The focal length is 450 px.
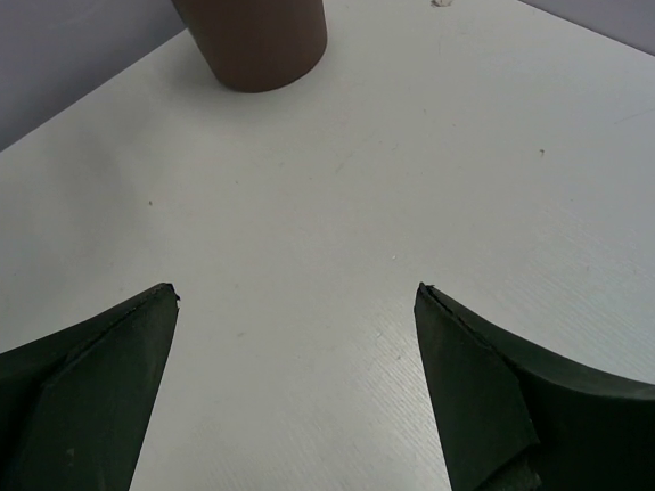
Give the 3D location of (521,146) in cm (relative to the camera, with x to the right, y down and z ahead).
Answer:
(18.9, -9.7, 44.0)

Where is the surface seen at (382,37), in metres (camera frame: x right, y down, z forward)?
(0.068, -0.261, 0.559)

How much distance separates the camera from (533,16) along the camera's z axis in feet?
1.725

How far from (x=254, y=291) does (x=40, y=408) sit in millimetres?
341

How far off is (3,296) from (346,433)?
0.397m

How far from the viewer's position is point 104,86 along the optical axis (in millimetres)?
623

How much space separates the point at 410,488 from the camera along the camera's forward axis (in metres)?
0.314

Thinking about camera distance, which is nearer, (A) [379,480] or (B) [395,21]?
(A) [379,480]

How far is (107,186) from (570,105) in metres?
0.515

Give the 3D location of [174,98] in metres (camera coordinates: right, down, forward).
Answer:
(-0.200, -0.193, 0.577)

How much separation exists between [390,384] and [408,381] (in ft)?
0.047

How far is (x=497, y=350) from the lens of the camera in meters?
0.092

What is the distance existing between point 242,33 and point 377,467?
1.427 feet

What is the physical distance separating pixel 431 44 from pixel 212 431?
48.1 cm

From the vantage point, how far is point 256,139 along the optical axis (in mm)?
511

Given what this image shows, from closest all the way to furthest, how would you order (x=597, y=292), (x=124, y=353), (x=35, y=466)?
(x=35, y=466)
(x=124, y=353)
(x=597, y=292)

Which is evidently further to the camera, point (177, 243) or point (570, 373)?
point (177, 243)

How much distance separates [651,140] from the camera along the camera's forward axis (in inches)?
16.39

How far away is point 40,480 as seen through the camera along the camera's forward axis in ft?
0.245

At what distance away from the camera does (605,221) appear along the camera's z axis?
1.265 feet

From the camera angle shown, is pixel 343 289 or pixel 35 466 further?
pixel 343 289

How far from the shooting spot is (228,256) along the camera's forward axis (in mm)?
438

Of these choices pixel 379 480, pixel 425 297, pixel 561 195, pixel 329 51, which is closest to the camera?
pixel 425 297
